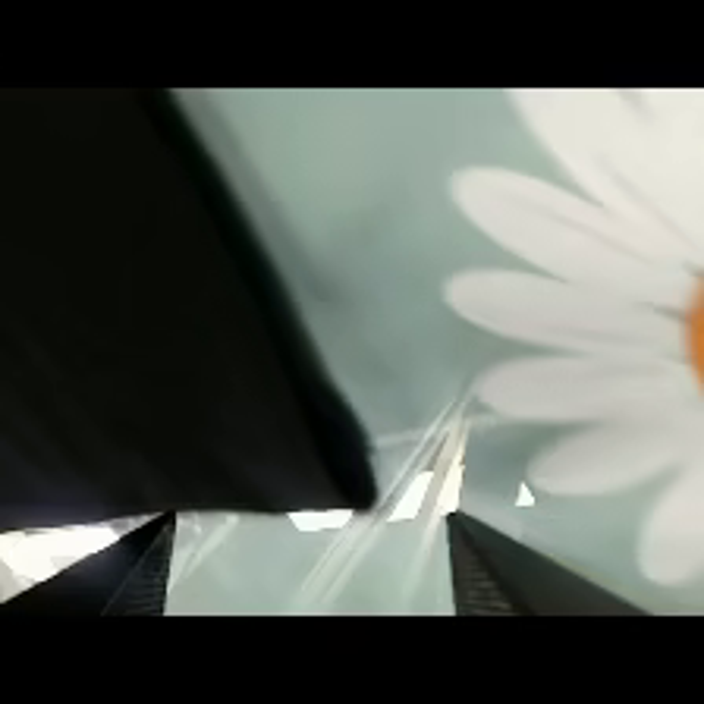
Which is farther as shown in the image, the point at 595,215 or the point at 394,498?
the point at 394,498

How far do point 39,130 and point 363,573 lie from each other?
16.4 centimetres

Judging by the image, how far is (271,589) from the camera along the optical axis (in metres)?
0.272

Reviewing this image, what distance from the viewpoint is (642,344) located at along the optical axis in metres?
0.143

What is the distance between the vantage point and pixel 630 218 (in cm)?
13.1

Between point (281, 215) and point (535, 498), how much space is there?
0.307 feet

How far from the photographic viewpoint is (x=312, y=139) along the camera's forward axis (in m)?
0.155

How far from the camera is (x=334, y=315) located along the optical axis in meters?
0.180

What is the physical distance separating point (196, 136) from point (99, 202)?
0.043 m

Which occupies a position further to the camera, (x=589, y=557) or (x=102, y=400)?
(x=102, y=400)

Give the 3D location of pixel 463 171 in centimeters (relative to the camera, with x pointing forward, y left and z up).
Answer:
(14.2, -3.1, 4.3)

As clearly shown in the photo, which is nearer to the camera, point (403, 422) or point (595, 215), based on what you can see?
point (595, 215)

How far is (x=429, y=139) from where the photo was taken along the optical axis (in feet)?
0.464

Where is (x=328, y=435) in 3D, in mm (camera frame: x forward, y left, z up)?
(206, -7, -13)

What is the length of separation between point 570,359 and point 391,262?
4.4 cm

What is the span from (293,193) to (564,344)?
0.069 metres

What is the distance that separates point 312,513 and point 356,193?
0.113m

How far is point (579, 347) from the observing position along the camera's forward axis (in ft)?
0.493

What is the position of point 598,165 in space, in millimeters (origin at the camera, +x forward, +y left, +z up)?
(128, -52, 40)

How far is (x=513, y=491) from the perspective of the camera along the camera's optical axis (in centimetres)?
18.3

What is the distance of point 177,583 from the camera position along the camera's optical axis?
0.310 metres
